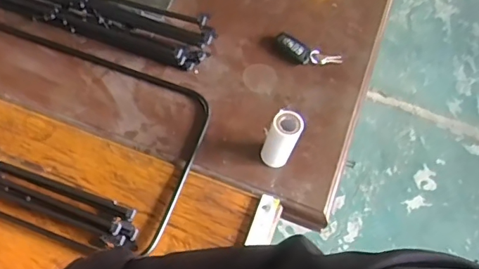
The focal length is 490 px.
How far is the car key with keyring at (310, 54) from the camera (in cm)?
89.7
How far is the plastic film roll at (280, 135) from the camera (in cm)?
77.1
